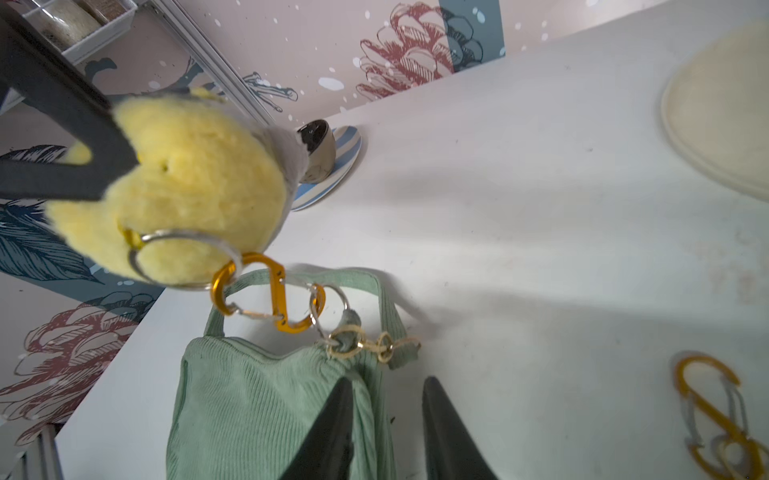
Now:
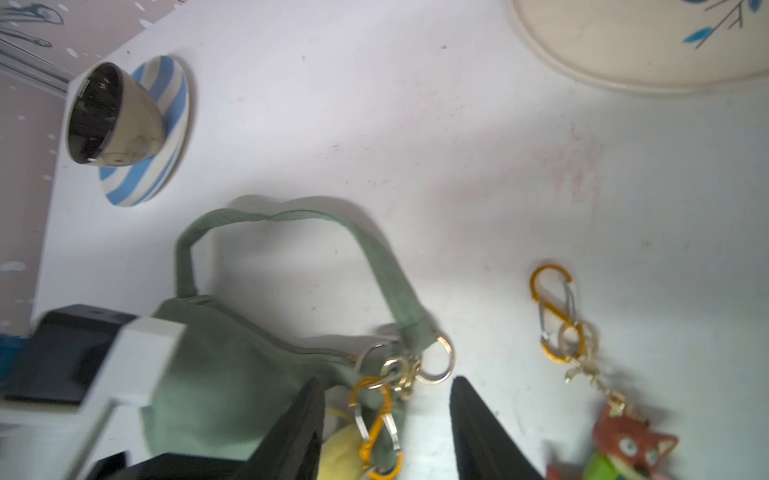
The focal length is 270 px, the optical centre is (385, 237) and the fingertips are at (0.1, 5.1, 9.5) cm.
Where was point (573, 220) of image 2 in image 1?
[740, 321]
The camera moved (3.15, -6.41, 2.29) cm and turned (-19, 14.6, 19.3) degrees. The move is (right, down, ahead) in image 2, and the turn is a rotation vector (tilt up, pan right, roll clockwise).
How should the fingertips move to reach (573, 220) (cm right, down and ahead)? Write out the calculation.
In image 1: (740, 321)
Lens distortion: small, but non-square pixels can throw off triangulation
Estimated depth ≈ 16.6 cm
Right of the camera = (x - centre x) × depth / focal length = (573 - 385) × 16.6 / 270 = 11.6 cm
Down from the camera = (y - centre y) × depth / focal length = (220 - 237) × 16.6 / 270 = -1.0 cm
From the fingertips = (right, down, depth) - fingertips = (11.6, -1.0, 16.6) - (0.1, 5.1, 9.5) = (11.5, -6.1, 7.1) cm
Would the fingertips close on that exact spot? no
